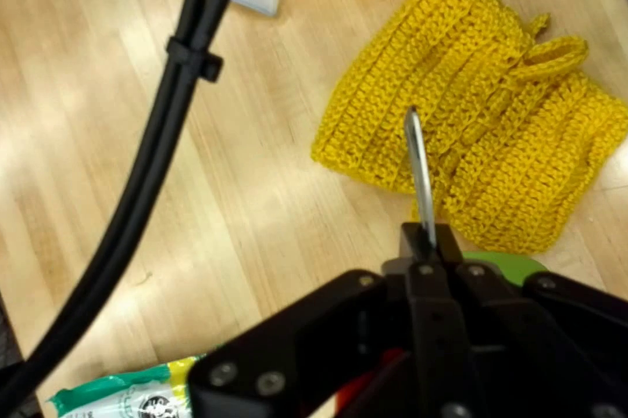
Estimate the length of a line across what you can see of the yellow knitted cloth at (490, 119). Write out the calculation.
Actual size ≈ 19.0 cm
Edges: (362, 52), (596, 174)
Apparent size = √((596 − 362)² + (174 − 52)²) = 264 px
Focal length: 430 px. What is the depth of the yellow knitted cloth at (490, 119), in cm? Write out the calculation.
Distance from the camera = focal length × actual size ÷ apparent size = 430 × 19.0 ÷ 264 = 30.9 cm
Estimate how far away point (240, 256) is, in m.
0.36
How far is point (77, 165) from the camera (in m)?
0.39
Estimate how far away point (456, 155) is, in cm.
32.1
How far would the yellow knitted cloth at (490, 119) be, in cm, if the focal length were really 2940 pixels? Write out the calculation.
Distance from the camera = focal length × actual size ÷ apparent size = 2940 × 19.0 ÷ 264 = 211.6 cm
